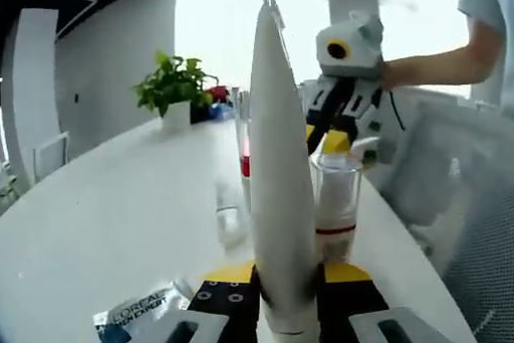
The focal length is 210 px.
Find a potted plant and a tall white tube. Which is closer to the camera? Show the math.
Potted plant: pixel (170, 90), depth ≈ 73.9 cm
Tall white tube: pixel (281, 175), depth ≈ 7.5 cm
Compare the depths: 7.5 < 73.9
Closer to the camera: tall white tube
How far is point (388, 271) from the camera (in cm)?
17.6
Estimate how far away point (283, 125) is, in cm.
7.0
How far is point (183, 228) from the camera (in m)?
0.26
